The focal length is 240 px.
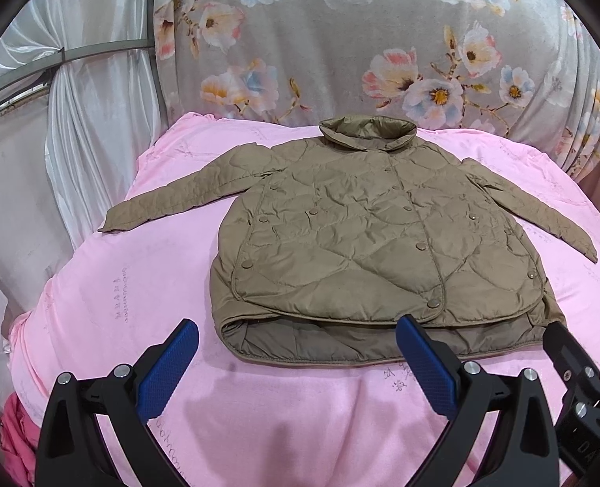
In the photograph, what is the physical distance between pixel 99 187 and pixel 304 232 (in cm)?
53.1

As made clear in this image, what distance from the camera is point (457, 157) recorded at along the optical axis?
0.493m

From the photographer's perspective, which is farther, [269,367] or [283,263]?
[283,263]

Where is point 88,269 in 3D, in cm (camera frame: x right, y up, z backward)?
(-39.1, -4.8, -32.0)

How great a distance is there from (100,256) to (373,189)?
0.514 metres

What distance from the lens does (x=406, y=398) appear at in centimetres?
16.4

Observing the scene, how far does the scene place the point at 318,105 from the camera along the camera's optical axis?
2.260ft

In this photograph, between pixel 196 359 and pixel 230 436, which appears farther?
pixel 196 359

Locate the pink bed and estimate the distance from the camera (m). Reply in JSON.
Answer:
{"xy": [137, 306], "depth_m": 0.265}

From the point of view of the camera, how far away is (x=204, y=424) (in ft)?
0.531

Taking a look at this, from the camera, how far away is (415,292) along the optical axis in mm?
221

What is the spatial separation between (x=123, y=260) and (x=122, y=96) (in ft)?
1.619

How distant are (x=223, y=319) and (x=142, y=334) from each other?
130 mm

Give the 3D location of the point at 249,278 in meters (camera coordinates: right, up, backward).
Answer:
(-0.054, -0.038, -0.254)

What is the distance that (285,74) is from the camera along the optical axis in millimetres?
610

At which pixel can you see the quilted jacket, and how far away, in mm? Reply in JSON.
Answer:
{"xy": [379, 250], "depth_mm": 271}

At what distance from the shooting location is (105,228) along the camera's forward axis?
1.316ft

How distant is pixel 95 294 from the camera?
0.279 m

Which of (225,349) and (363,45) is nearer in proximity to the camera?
(225,349)
